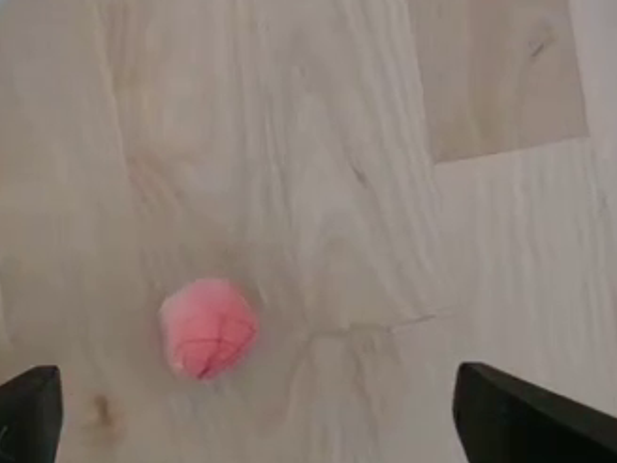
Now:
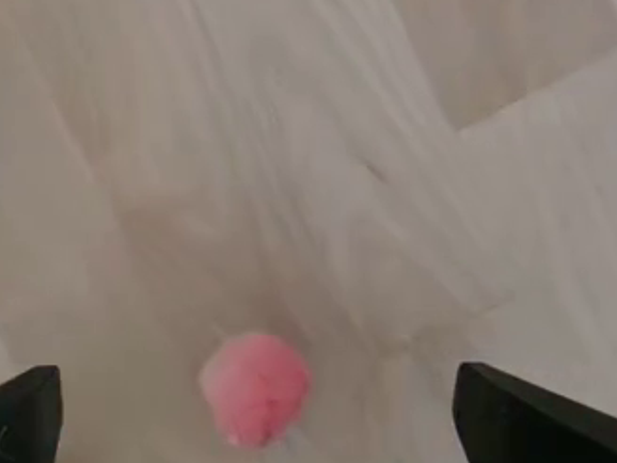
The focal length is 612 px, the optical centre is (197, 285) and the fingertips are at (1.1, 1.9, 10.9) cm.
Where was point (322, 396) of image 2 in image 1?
[259, 353]
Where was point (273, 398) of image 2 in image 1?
[224, 337]
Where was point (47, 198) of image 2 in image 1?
[68, 113]
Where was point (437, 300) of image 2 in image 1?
[378, 301]
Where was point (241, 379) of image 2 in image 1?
[201, 314]
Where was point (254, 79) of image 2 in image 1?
[280, 69]
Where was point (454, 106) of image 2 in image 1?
[437, 143]
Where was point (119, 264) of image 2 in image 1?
[115, 189]
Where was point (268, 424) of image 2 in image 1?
[210, 360]
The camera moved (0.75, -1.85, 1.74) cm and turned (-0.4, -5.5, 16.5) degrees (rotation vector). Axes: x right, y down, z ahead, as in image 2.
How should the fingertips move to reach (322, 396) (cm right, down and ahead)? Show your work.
Match in image 1: (259, 353)
Lens distortion: small
With the camera's turn undone = (259, 353) rotated by (0.4, 5.5, -16.5) degrees = (335, 321)
Parallax in y = 321 - 396 = -75 px
Pixels from centre = 321 - 285 = 36 px
Depth = (focal length * move down - pixels from centre * move ahead) / parallax = (612 * (-1.85) - 36 * 1.74) / (-75) = (-1132.2 - 62.64) / (-75) = -1194.84 / (-75) = 15.9 cm
Right of the camera = (x - centre x) * depth / focal length = (322 - 197) * 15.9 / 612 = 3.2 cm
Down from the camera = (y - centre y) * depth / focal length = (396 - 285) * 15.9 / 612 = 2.9 cm
From the fingertips = (right, down, depth) - fingertips = (3.2, 2.9, 15.9) - (1.1, 1.9, 10.9) = (2.1, 1.0, 5.0) cm
If I closed now, would that point be between the fingertips? no
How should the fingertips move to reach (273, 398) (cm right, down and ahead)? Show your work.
Match in image 1: (224, 337)
Lens distortion: small
With the camera's turn undone = (224, 337) rotated by (0.4, 5.5, -16.5) degrees = (296, 315)
Parallax in y = 315 - 398 = -83 px
Pixels from centre = 315 - 285 = 30 px
Depth = (focal length * move down - pixels from centre * move ahead) / parallax = (612 * (-1.85) - 30 * 1.74) / (-83) = (-1132.2 - 52.2) / (-83) = -1184.4 / (-83) = 14.3 cm
Right of the camera = (x - centre x) * depth / focal length = (273 - 197) * 14.3 / 612 = 1.8 cm
Down from the camera = (y - centre y) * depth / focal length = (398 - 285) * 14.3 / 612 = 2.6 cm
From the fingertips = (right, down, depth) - fingertips = (1.8, 2.6, 14.3) - (1.1, 1.9, 10.9) = (0.7, 0.7, 3.4) cm
If I closed now, would that point be between the fingertips? no
